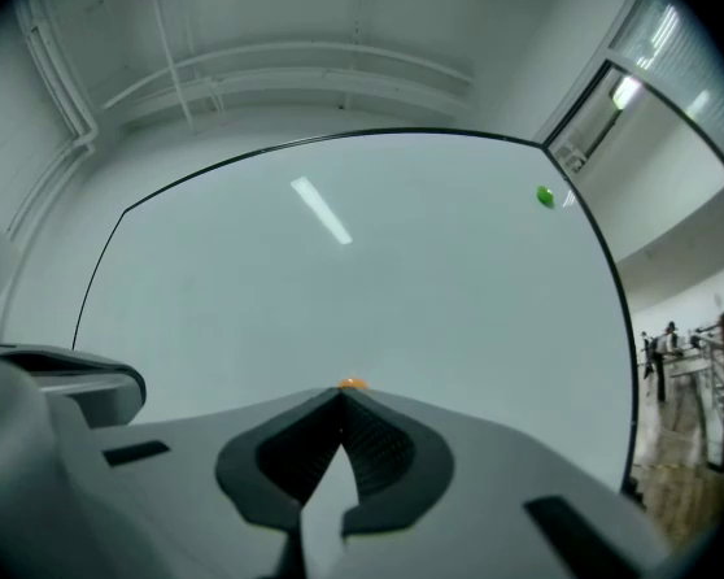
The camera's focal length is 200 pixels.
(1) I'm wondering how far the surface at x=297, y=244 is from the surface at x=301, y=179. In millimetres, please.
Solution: 120 millimetres
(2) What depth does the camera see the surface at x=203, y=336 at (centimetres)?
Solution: 18.6 centimetres
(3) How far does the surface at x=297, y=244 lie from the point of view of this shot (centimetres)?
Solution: 21.8 centimetres
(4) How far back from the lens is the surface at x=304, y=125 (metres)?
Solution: 1.288 metres
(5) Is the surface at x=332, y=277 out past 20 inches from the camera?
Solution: no
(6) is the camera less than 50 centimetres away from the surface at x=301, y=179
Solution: yes
